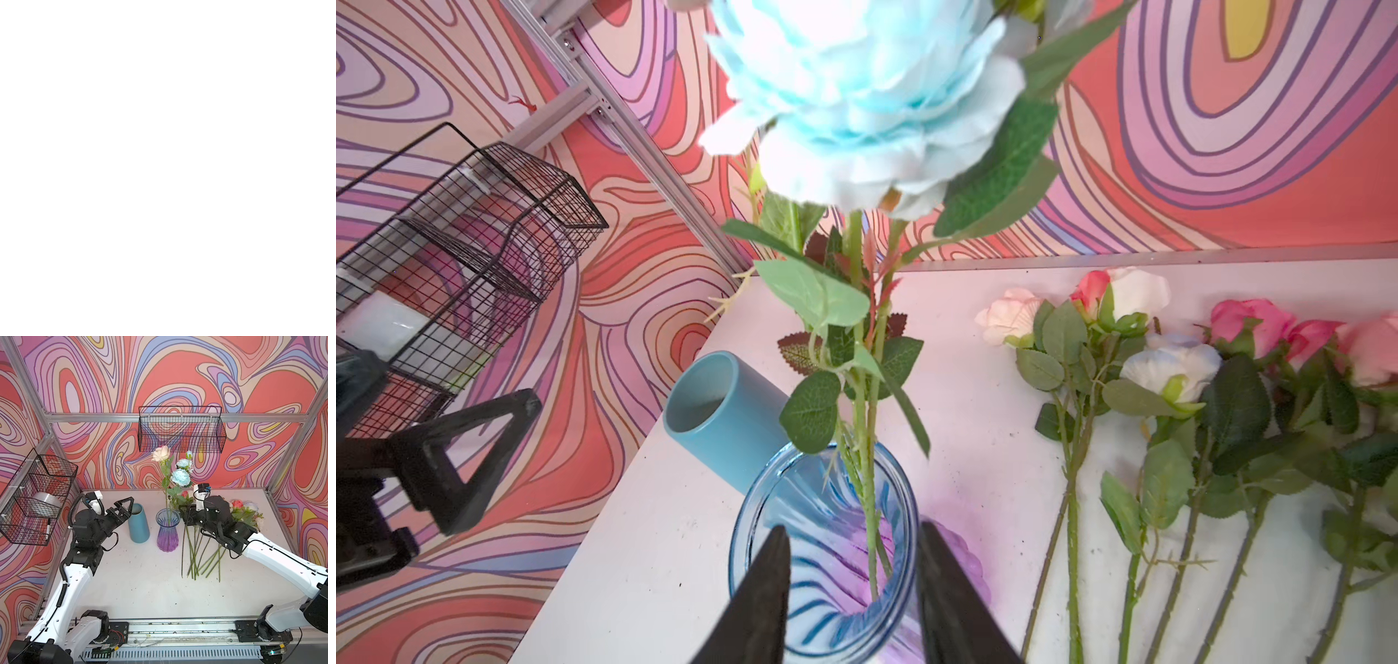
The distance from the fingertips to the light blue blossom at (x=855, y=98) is 4 inches.
